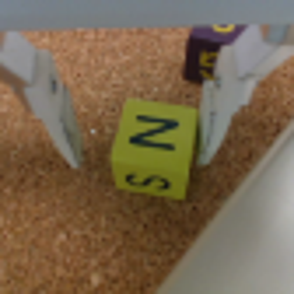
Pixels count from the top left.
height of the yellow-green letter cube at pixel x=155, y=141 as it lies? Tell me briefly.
Its top is 3.4 cm up.
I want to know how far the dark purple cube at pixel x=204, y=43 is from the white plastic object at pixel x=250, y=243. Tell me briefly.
~11.9 cm
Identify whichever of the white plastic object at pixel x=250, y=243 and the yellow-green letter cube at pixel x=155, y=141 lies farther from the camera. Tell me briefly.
Probably the white plastic object.
